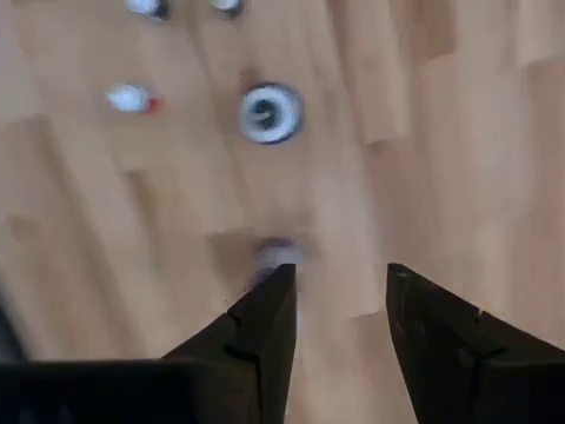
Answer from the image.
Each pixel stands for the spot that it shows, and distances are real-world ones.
measured distance point (x=544, y=291) to point (x=390, y=32): 25.5 cm
farther target (point (x=333, y=408), point (x=390, y=32)): point (x=333, y=408)
camera range to point (x=221, y=132): 29.5 cm
